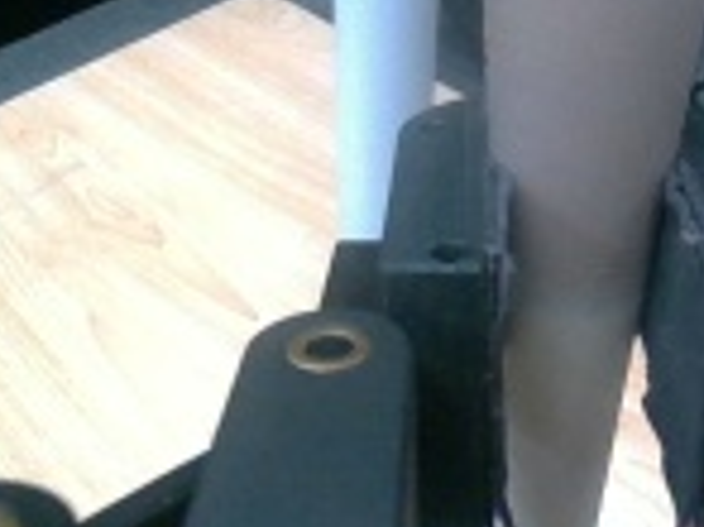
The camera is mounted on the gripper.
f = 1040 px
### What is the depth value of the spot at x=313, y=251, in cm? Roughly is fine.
52

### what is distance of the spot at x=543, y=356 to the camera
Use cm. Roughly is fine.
10

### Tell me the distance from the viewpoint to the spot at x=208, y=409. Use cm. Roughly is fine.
45

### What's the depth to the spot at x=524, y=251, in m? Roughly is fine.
0.09

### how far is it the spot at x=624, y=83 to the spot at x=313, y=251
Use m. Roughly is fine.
0.45

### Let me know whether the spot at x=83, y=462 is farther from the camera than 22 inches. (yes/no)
no

